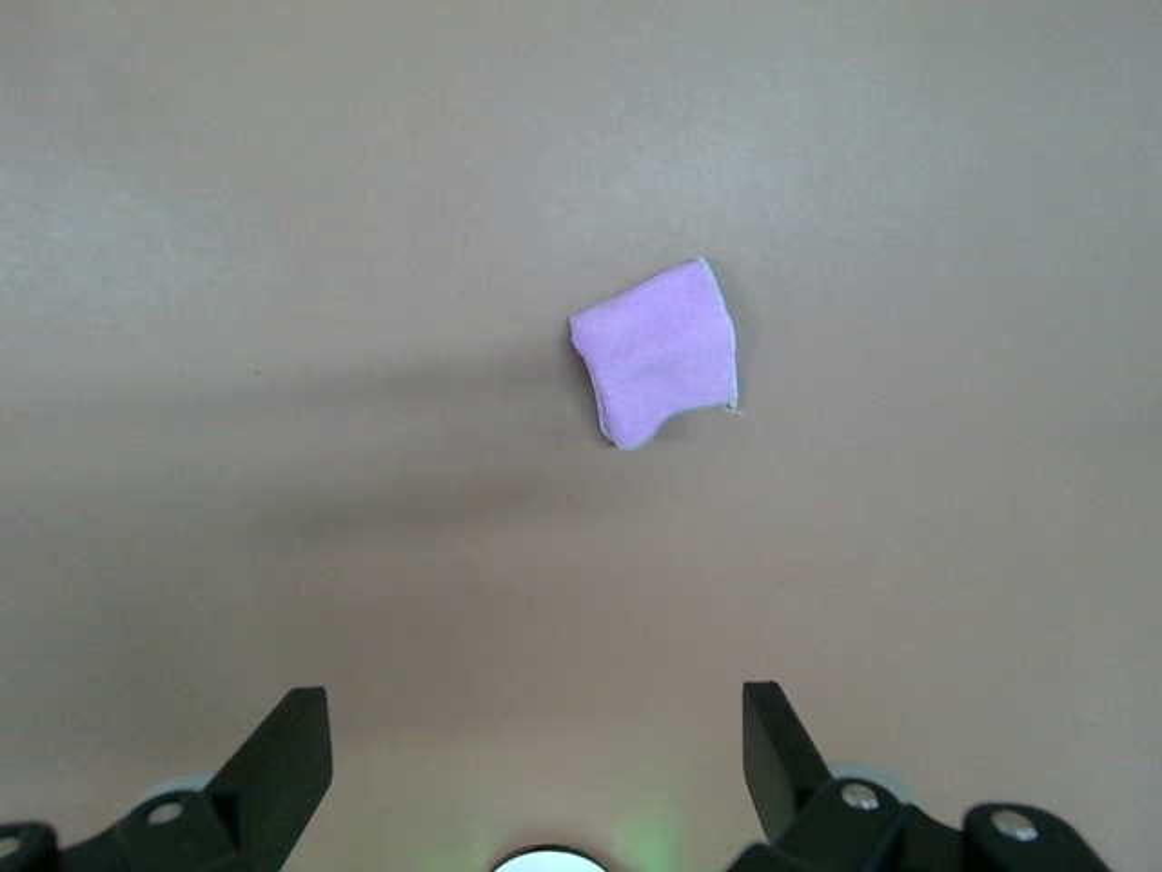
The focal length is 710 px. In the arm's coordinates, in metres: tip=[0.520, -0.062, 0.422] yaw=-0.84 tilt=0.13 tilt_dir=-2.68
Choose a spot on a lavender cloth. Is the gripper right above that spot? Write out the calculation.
Lavender cloth: at (656, 346)
Spot straight below the gripper: (583, 389)
Offset right in the picture: about 0.057 m
Offset up in the picture: about 0.038 m
Picture right, in the arm's axes = (cos(yaw), sin(yaw)) = (cos(-0.84), sin(-0.84)) = (0.667, -0.745)
Picture up, in the arm's axes = (-sin(yaw), cos(yaw)) = (0.745, 0.667)
Move = offset right * picture right + offset up * picture up = 0.057 * (0.667, -0.745) + 0.038 * (0.745, 0.667) = (0.066, -0.017) m
New position = tip + move = (0.520, -0.062) + (0.066, -0.017) = (0.586, -0.079) m
Distance to move = sqrt(0.066^2 + (-0.017)^2) = 0.068 m
Lined up (within 0.02 m)? 0.068 >= 0.02, so no
